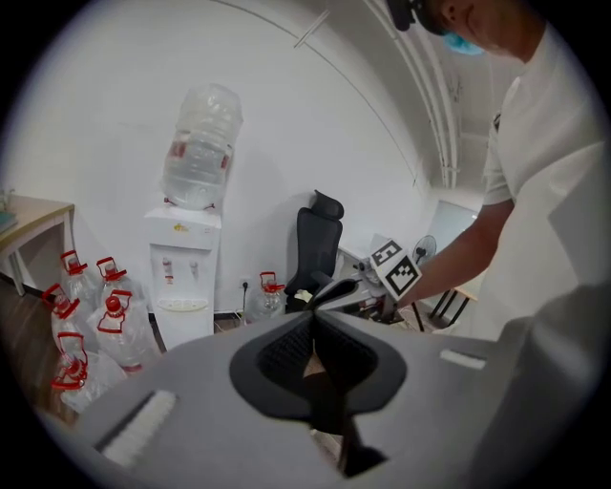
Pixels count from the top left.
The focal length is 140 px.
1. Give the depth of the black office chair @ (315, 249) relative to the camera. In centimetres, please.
102.7 centimetres
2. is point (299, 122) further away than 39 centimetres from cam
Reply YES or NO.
YES
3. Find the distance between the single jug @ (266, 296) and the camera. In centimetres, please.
83.4 centimetres
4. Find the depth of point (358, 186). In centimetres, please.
128.4 centimetres
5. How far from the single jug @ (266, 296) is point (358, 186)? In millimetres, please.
1224 millimetres
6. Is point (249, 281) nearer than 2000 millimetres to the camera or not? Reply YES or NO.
YES
